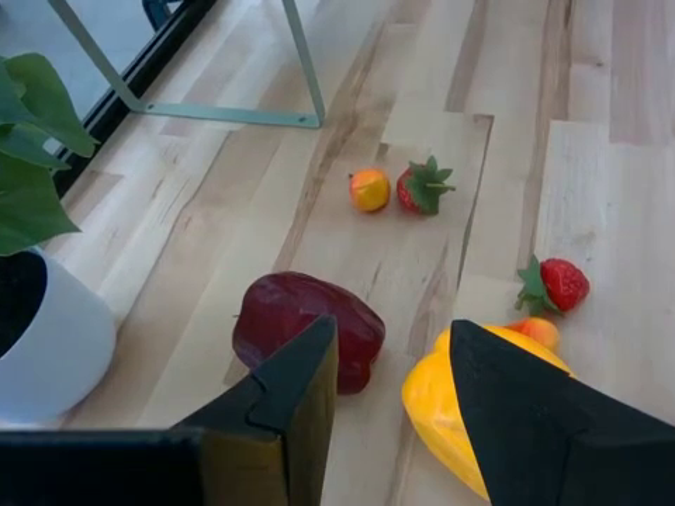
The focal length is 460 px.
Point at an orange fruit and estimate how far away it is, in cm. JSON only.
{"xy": [369, 189], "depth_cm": 32.6}
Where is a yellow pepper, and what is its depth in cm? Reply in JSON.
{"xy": [428, 388], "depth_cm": 20.9}
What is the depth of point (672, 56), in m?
0.378
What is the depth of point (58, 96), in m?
0.220
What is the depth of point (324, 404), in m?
0.085
